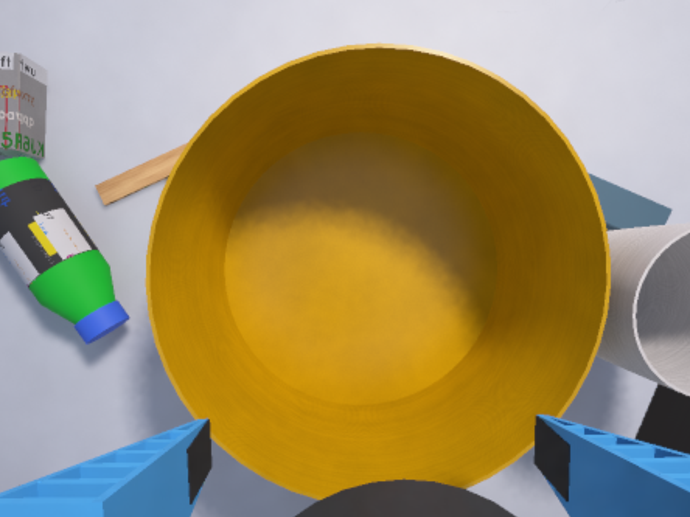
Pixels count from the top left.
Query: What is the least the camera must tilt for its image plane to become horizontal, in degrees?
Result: ~2 deg
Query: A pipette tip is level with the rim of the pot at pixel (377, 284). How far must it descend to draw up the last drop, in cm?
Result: ~11.3 centimetres
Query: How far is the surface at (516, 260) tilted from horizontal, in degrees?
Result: ~84 deg
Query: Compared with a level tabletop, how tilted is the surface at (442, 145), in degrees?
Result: ~83 deg
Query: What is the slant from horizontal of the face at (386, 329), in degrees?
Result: ~0 deg
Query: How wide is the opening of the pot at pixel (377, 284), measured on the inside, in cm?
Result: ~19.6 centimetres
